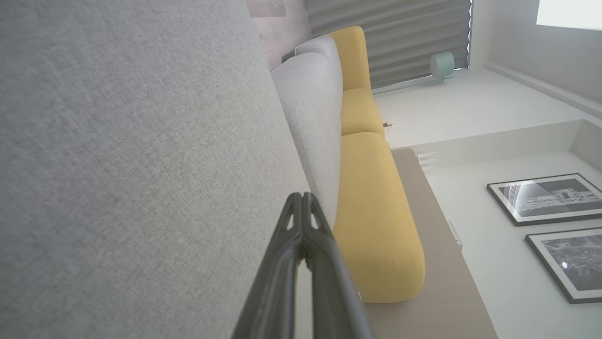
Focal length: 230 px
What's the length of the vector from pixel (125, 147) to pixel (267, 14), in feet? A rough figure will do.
Roughly 6 ft.
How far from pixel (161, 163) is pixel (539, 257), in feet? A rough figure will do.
Roughly 6 ft.
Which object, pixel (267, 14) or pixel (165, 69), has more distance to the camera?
Pixel (267, 14).
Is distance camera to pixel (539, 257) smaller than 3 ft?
No.
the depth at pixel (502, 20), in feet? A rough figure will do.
Roughly 9 ft.
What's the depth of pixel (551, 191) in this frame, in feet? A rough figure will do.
Roughly 5 ft.
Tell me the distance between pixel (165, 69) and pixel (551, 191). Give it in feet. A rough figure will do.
Roughly 7 ft.
